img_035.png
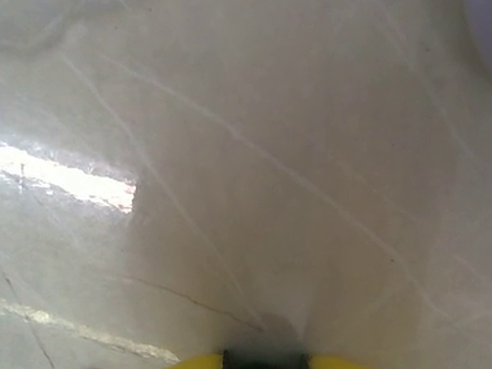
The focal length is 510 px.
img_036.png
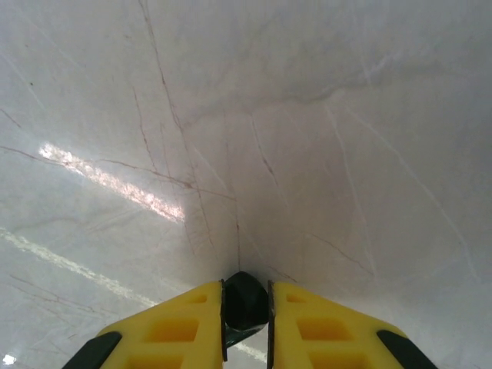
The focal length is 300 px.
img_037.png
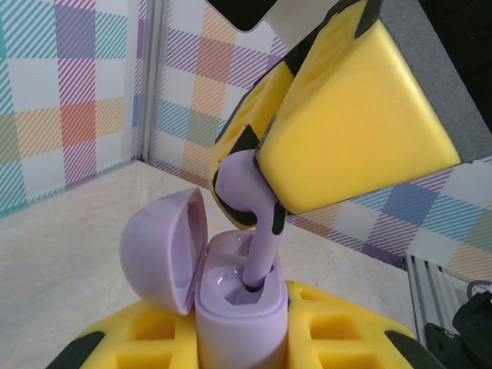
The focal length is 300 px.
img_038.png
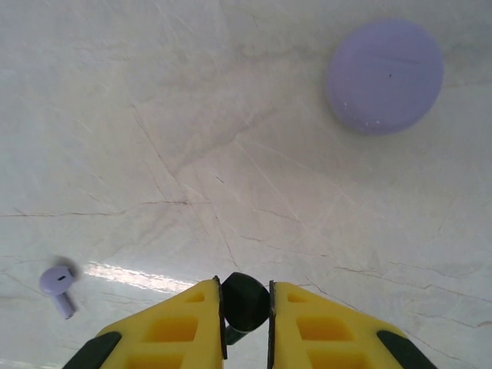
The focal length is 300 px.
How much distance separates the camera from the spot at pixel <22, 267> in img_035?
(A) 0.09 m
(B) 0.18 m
(A) 0.09 m
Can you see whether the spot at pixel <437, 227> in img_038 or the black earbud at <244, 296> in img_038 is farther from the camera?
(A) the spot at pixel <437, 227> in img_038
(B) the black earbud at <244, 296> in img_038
(A) the spot at pixel <437, 227> in img_038
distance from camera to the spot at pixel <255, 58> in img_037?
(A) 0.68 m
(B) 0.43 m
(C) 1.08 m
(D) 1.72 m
(A) 0.68 m
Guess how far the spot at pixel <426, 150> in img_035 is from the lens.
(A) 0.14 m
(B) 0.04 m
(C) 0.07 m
(C) 0.07 m
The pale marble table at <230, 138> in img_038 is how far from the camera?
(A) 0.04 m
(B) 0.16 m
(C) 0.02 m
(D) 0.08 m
(B) 0.16 m
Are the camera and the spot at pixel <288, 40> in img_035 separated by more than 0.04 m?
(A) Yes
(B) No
(A) Yes
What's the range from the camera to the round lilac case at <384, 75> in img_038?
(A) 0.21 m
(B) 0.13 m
(B) 0.13 m
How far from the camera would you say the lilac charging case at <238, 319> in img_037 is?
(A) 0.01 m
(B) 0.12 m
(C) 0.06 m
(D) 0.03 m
(C) 0.06 m
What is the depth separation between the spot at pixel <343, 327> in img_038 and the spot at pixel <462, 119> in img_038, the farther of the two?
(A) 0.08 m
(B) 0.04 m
(A) 0.08 m
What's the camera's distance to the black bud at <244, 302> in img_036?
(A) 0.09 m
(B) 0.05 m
(A) 0.09 m
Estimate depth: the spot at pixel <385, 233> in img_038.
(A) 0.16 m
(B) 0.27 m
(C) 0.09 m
(A) 0.16 m
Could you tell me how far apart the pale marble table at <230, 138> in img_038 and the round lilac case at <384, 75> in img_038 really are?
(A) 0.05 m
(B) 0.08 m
(B) 0.08 m
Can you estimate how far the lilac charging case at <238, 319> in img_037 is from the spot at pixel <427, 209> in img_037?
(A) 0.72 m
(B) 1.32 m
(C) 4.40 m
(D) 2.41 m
(A) 0.72 m
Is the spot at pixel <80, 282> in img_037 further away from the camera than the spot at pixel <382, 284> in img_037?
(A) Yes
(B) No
(B) No
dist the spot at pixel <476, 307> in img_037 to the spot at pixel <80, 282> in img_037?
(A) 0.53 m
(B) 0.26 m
(A) 0.53 m
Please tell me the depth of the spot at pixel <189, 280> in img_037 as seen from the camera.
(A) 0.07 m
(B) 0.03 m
(A) 0.07 m
